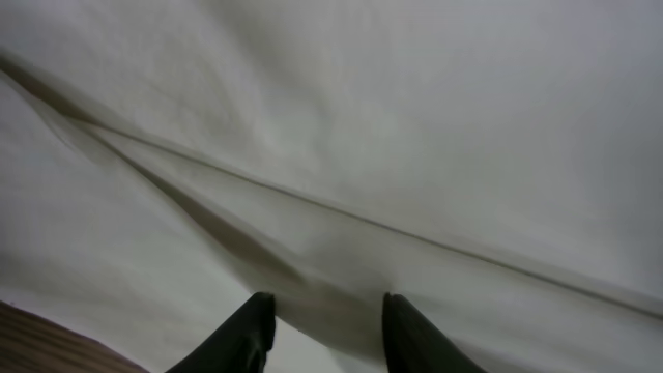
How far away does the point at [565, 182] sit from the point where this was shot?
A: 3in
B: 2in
A
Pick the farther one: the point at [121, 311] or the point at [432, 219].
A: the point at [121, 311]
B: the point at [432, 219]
A
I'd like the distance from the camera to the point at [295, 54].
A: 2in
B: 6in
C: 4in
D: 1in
C
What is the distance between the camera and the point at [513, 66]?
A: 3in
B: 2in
A
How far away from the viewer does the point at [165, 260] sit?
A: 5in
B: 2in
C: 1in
A
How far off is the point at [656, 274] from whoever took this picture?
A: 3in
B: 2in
A
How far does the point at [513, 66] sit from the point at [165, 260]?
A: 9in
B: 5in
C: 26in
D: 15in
B
